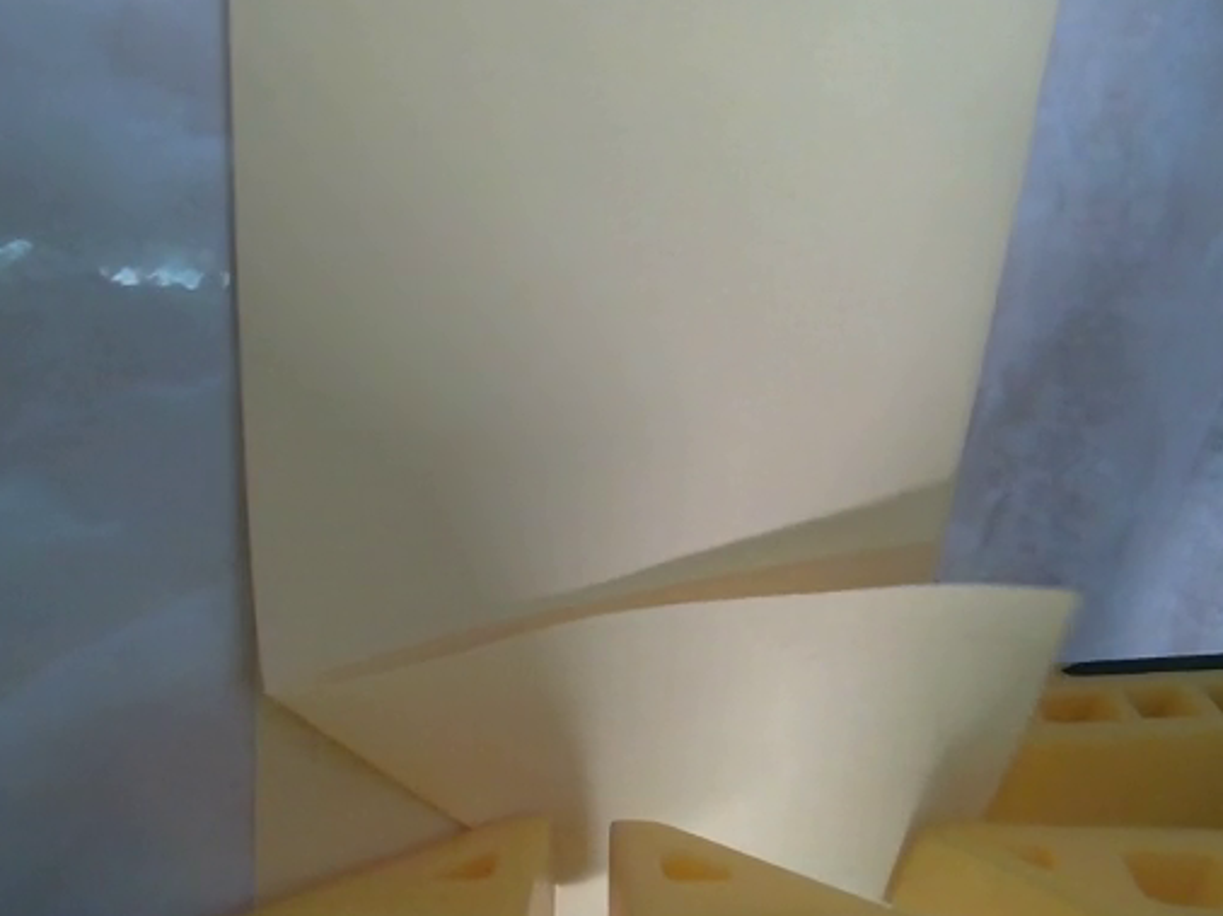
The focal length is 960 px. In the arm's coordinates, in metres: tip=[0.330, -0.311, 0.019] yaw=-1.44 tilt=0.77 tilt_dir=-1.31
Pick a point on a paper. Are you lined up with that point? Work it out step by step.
Paper: at (627, 216)
Spot straight below the gripper: (566, 852)
Gap right in the picture: about 0.008 m
Gap up in the picture: about 0.060 m
Picture right, in the arm's axes = (cos(yaw), sin(yaw)) = (cos(-1.44), sin(-1.44)) = (0.130, -0.991)
Picture up, in the arm's axes = (-sin(yaw), cos(yaw)) = (0.991, 0.130)
Move = gap right * picture right + gap up * picture up = 0.008 * (0.130, -0.991) + 0.060 * (0.991, 0.130) = (0.060, 0.000) m
New position = tip + move = (0.330, -0.311) + (0.060, 0.000) = (0.390, -0.311) m
Distance to move = sqrt(0.060^2 + 0.000^2) = 0.060 m
Lined up (within 0.02 m)? 0.060 >= 0.02, so no
